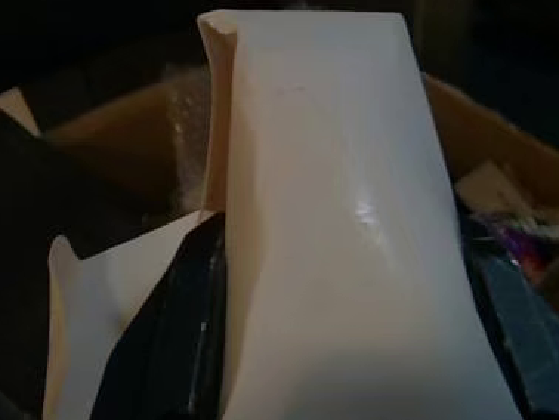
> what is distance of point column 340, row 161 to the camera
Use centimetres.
Approx. 8 centimetres
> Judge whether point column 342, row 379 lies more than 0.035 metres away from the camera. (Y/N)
Y
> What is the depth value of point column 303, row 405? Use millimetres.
Approx. 65 millimetres
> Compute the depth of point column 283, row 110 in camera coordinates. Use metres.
Approx. 0.09 metres
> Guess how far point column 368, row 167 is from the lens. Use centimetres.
Approx. 8 centimetres
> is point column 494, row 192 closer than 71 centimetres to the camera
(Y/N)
Y
